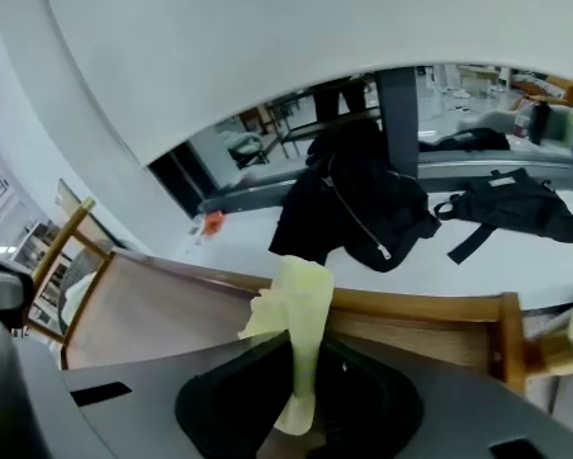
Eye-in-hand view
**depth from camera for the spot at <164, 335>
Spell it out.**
six inches

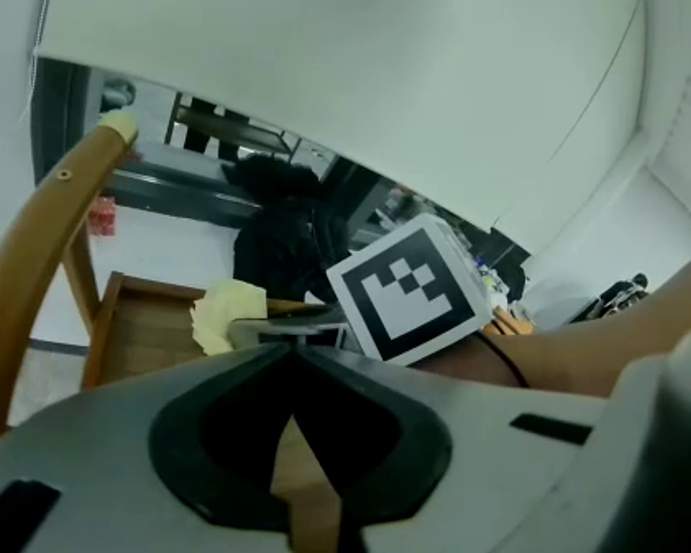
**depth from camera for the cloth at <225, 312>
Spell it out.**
eight inches

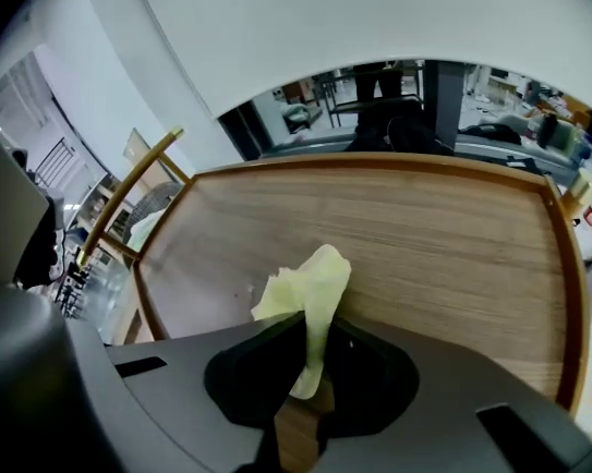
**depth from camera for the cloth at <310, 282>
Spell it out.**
five inches

